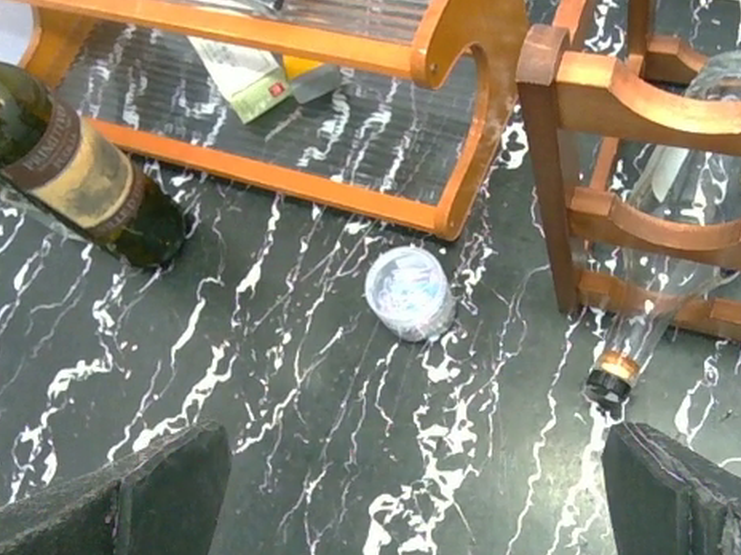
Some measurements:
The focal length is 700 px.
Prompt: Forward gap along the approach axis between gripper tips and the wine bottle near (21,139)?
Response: Approximately 0.324 metres.

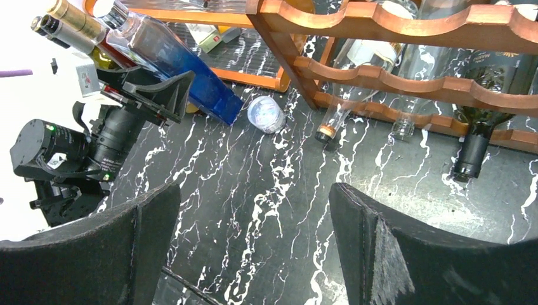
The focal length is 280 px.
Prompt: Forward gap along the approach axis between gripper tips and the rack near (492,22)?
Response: Approximately 0.116 metres.

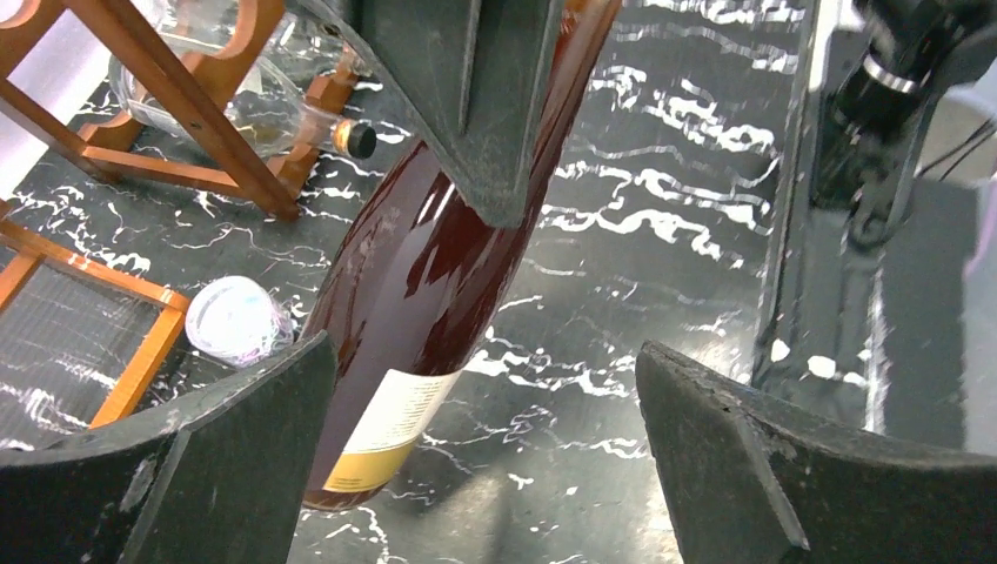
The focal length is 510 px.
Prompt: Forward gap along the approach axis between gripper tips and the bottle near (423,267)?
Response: Approximately 0.041 metres.

